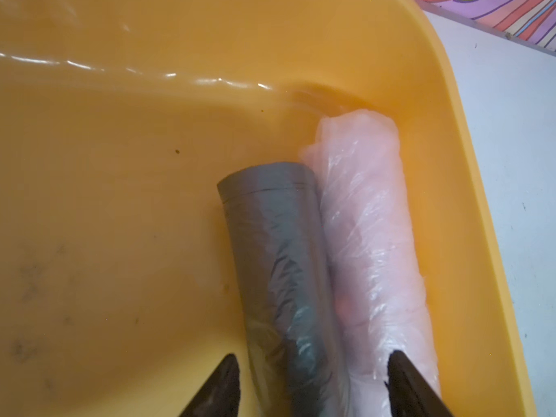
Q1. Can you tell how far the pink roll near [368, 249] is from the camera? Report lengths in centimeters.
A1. 12.3 centimetres

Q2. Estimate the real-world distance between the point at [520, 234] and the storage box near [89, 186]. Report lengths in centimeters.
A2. 32.1 centimetres

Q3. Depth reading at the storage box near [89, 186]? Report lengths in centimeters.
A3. 13.0 centimetres

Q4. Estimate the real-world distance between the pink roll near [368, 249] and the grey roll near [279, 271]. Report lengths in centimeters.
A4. 4.4 centimetres

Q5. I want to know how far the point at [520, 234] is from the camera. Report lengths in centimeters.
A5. 22.5 centimetres

